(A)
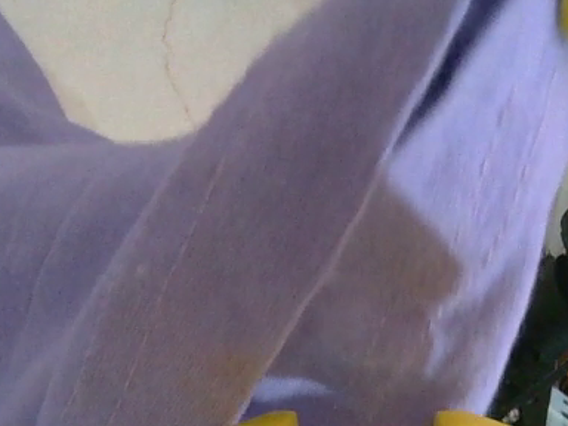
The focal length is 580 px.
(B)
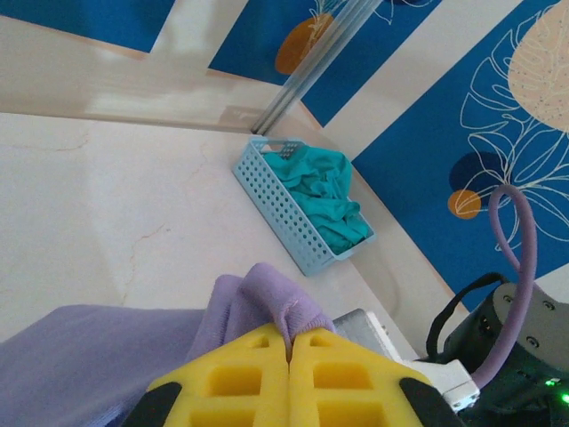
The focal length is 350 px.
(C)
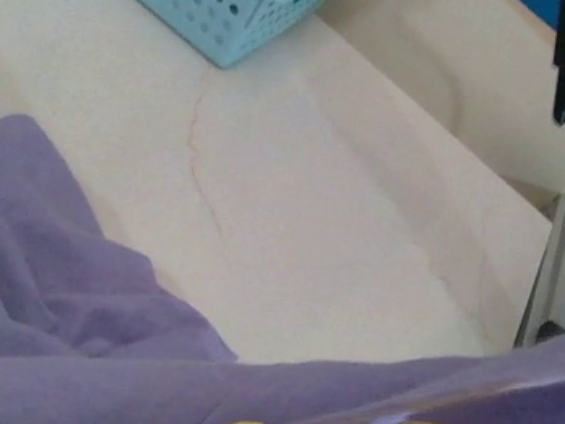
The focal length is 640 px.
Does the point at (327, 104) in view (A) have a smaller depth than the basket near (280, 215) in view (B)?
Yes

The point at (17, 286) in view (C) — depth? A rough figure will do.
292 millimetres

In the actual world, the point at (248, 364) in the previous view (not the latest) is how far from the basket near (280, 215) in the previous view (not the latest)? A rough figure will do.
594 millimetres

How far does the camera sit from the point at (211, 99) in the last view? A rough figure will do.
497 millimetres

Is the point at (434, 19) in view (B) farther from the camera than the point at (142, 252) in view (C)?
Yes

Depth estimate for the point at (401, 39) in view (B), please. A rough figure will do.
725 millimetres

